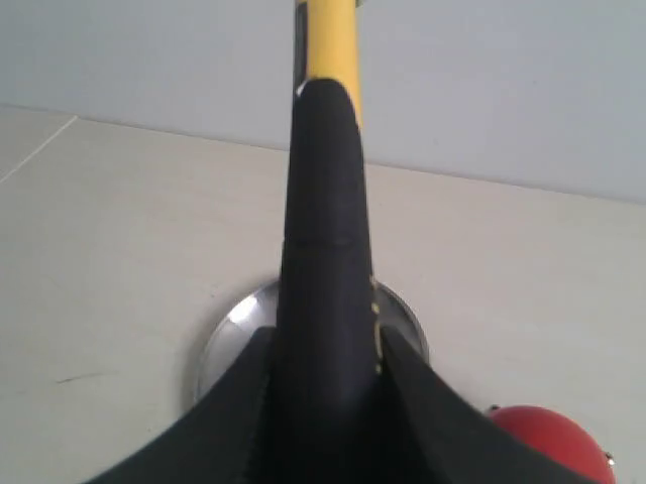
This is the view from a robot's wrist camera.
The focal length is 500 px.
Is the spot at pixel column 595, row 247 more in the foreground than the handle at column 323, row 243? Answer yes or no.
no
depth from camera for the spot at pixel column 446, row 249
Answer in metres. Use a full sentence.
In camera coordinates, the spot at pixel column 446, row 249 has a depth of 0.496 m.
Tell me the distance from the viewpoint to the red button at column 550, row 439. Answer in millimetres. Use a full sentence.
The red button at column 550, row 439 has a depth from the camera of 297 mm.
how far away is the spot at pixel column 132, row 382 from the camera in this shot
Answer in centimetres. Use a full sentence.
The camera is separated from the spot at pixel column 132, row 382 by 46.3 cm.
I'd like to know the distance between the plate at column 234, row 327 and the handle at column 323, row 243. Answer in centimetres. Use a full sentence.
The distance separating the plate at column 234, row 327 and the handle at column 323, row 243 is roughly 38.4 cm.
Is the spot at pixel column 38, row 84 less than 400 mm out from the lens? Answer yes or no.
no
